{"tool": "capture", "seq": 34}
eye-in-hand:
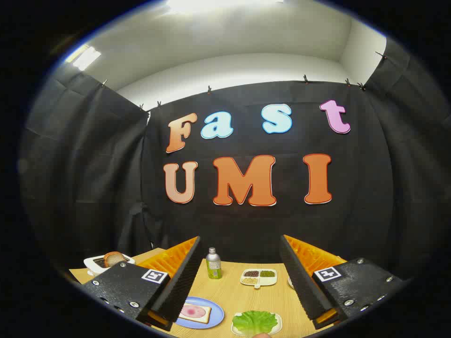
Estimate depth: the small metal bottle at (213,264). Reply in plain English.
From the viewpoint of this photo, the small metal bottle at (213,264) is 20.9 inches away.

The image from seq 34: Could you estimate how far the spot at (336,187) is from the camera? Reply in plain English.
Measured from the camera, the spot at (336,187) is 27.2 inches away.

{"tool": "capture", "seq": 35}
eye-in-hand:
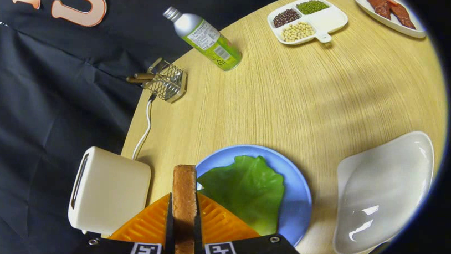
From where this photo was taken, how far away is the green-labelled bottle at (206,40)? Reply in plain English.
The distance between the lens and the green-labelled bottle at (206,40) is 12.1 inches.

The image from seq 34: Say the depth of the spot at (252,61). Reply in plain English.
The z-distance from the camera to the spot at (252,61) is 48.7 inches.

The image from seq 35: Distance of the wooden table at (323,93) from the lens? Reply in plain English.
The z-distance from the camera to the wooden table at (323,93) is 8.9 inches.

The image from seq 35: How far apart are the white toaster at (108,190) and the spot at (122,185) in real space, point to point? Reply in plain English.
The spot at (122,185) lies at a distance from the white toaster at (108,190) of about 1.4 inches.

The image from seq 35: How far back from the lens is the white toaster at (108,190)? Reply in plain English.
The white toaster at (108,190) lies at roughly 11.2 inches from the camera.

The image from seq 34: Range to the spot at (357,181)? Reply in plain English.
The camera is separated from the spot at (357,181) by 25.4 inches.

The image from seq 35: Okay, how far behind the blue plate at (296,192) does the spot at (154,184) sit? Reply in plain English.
The camera's distance to the spot at (154,184) is greater than its distance to the blue plate at (296,192) by 8.0 inches.

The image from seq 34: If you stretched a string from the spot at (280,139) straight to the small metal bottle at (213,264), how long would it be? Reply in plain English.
Between the spot at (280,139) and the small metal bottle at (213,264), the distance is 32.8 inches.

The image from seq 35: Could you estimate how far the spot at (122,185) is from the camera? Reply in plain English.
The distance from the camera to the spot at (122,185) is 12.3 inches.

